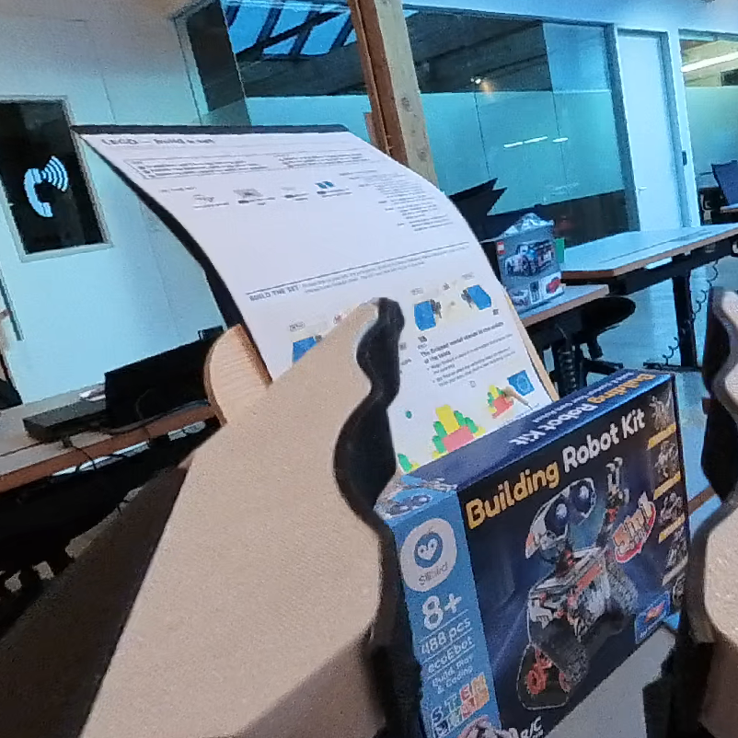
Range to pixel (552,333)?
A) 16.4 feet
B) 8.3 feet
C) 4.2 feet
B) 8.3 feet
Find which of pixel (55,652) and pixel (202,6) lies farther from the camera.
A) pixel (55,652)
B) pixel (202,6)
B) pixel (202,6)
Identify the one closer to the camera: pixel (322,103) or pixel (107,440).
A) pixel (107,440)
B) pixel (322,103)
A) pixel (107,440)
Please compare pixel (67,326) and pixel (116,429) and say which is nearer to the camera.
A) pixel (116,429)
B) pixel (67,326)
A) pixel (116,429)
